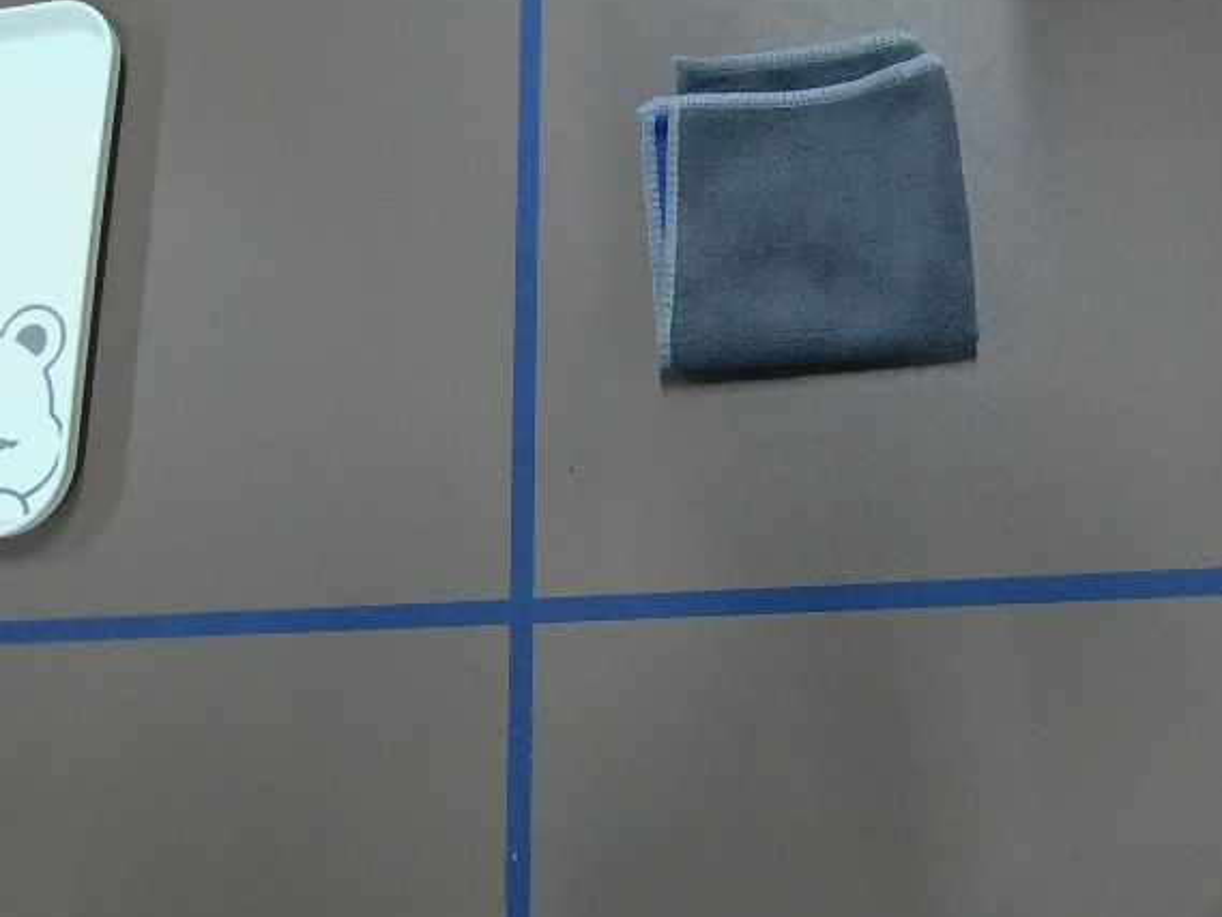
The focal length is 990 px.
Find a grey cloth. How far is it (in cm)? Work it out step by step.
Location: (804, 177)
Endpoints: (649, 218), (962, 191)
Size in the image = √((962 - 649)² + (218 - 191)²) = 314 px
Actual size ≈ 12.6 cm
Depth = focal length · actual size / size in the image = 990 · 12.6 / 314 = 39.7 cm
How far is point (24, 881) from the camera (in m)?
0.414
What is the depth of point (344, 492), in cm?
42.2
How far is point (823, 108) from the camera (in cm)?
40.6
